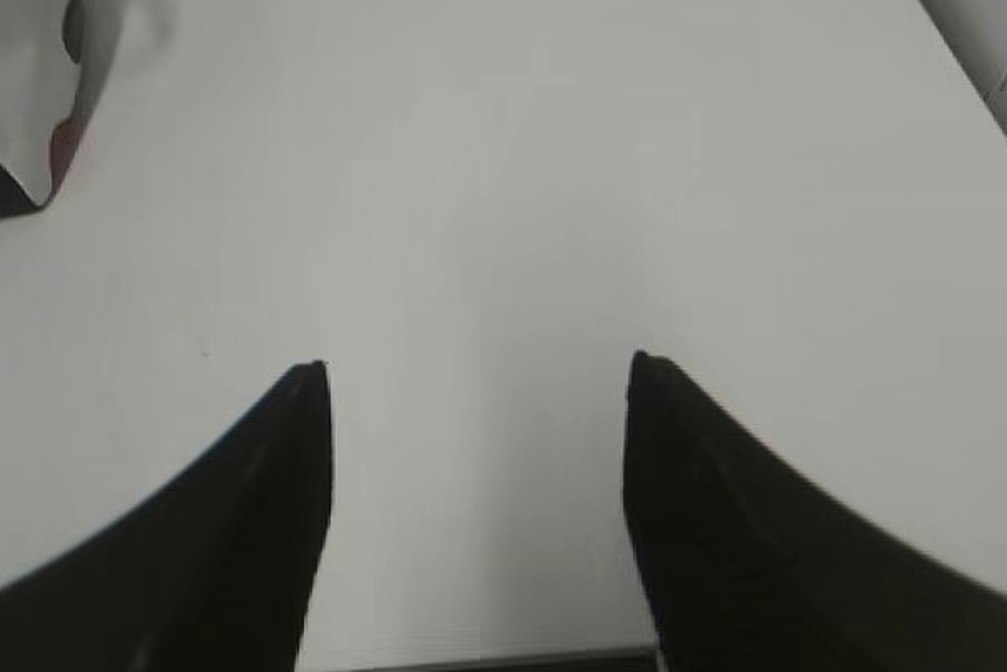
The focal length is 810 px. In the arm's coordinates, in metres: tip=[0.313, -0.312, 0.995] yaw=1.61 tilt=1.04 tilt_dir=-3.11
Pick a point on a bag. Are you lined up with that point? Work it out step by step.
Bag: at (17, 15)
Where the gripper would land if lowered straight down: (456, 665)
Gap right in the picture ≈ -0.237 m
Gap up in the picture ≈ 0.313 m
Picture right, in the arm's axes = (cos(yaw), sin(yaw)) = (cos(1.61), sin(1.61)) = (-0.039, 0.999)
Picture up, in the arm's axes = (-sin(yaw), cos(yaw)) = (-0.999, -0.039)
Move = gap right × picture right + gap up × picture up = -0.237 × (-0.039, 0.999) + 0.313 × (-0.999, -0.039) = (-0.303, -0.249) m
Goal = tip + move = (0.313, -0.312) + (-0.303, -0.249) = (0.010, -0.561) m
Distance to move = √((-0.303)² + (-0.249)²) = 0.392 m
Lined up (within 0.02 m)? 0.392 ≥ 0.02, so no
